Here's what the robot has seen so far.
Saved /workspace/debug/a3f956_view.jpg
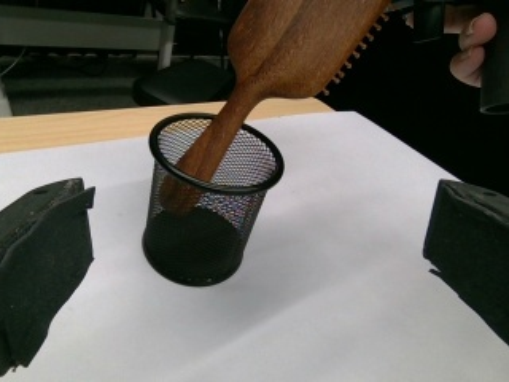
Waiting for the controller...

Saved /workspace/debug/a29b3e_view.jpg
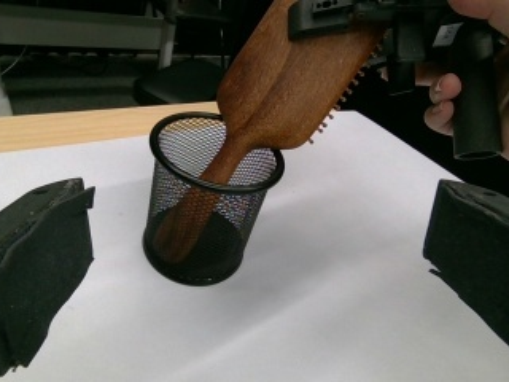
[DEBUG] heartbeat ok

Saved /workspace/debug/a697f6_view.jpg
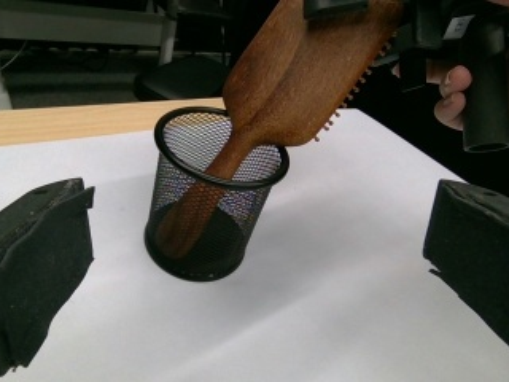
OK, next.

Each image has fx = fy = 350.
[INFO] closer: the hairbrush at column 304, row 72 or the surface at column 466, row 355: the hairbrush at column 304, row 72
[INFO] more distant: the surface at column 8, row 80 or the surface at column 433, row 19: the surface at column 8, row 80
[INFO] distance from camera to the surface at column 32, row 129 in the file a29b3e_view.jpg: 37.2 centimeters
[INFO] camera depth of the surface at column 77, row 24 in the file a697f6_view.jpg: 140.4 centimeters
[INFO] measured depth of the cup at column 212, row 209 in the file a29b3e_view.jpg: 20.9 centimeters
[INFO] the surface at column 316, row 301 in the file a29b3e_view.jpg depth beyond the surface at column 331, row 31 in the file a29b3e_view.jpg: 5.2 centimeters
